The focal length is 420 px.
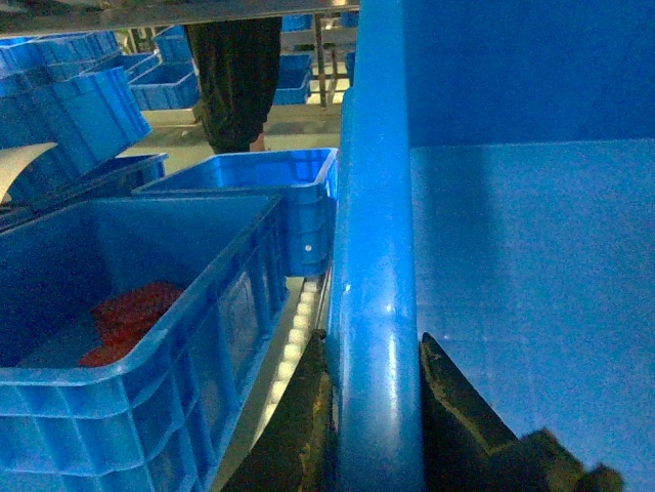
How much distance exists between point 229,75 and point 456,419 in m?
1.435

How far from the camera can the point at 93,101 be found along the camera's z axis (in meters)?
0.838

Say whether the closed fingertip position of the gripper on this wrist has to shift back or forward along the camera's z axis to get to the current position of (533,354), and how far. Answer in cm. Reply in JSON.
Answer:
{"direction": "forward", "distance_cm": 12.9}

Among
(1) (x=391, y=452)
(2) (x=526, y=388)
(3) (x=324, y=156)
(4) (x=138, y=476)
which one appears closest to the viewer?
(1) (x=391, y=452)

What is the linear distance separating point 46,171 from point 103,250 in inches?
7.25

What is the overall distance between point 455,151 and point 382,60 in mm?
194

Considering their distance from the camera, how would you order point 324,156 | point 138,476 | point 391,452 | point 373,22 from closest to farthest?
1. point 391,452
2. point 373,22
3. point 138,476
4. point 324,156

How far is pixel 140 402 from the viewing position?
245 millimetres

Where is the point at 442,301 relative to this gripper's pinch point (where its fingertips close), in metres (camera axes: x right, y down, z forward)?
(0.055, 0.006, 0.150)

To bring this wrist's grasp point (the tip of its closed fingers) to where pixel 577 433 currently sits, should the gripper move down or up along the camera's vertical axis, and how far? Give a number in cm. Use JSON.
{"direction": "down", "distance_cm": 6.6}

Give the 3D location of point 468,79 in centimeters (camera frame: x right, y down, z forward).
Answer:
(7.9, -10.6, 24.9)

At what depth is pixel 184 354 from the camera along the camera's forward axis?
0.300m

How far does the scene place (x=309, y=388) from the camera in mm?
77

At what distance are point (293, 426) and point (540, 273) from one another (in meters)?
0.228

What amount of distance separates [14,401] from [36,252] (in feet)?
1.255

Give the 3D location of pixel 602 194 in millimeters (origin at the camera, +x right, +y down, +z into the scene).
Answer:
(176, -41, 273)

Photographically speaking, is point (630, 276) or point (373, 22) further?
point (630, 276)

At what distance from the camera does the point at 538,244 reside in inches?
10.38

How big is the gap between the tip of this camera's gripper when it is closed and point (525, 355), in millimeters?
164

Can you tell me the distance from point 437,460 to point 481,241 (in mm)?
212

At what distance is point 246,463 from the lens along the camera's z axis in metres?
0.064

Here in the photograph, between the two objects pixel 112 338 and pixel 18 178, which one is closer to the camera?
pixel 112 338

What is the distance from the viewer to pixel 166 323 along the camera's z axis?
279 mm

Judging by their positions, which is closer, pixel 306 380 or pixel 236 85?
pixel 306 380

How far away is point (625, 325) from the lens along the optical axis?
23.4cm

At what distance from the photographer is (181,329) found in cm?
29.4

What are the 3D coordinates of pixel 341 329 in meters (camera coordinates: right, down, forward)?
(0.001, 0.015, 0.086)
